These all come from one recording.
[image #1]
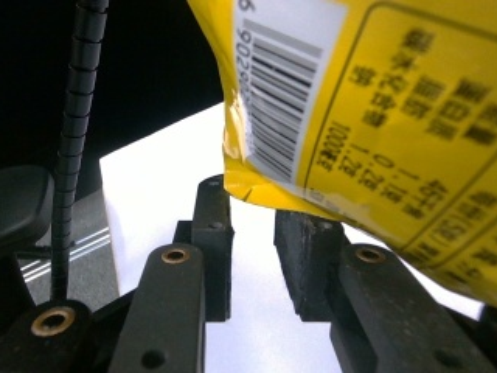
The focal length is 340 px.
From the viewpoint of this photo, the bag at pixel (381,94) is forty-six millimetres away.
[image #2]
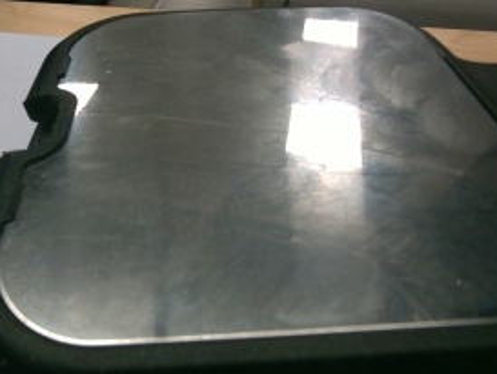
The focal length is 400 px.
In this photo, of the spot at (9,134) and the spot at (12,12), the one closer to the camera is the spot at (9,134).
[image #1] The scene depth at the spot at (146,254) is two hundred fifty-eight millimetres.
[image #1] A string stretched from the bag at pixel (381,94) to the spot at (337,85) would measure six millimetres.
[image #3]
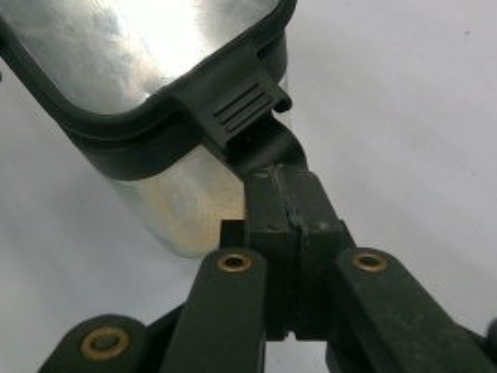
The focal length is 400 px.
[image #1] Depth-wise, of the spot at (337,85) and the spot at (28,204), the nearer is the spot at (337,85).
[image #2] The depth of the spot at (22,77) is two hundred forty millimetres.
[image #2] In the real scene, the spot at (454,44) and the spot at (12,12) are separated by three hundred sixty millimetres, point to point.
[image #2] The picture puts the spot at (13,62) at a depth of two hundred fifty millimetres.
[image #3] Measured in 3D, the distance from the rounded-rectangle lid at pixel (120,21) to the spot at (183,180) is forty-eight millimetres.
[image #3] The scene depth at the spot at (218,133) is ninety-one millimetres.
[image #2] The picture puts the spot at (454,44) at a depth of two hundred eighty-two millimetres.
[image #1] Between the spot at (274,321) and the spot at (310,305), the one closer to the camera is the spot at (310,305).
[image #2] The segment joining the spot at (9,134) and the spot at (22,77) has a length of fifty-four millimetres.
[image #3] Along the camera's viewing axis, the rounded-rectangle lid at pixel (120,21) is one hundred eleven millimetres out.
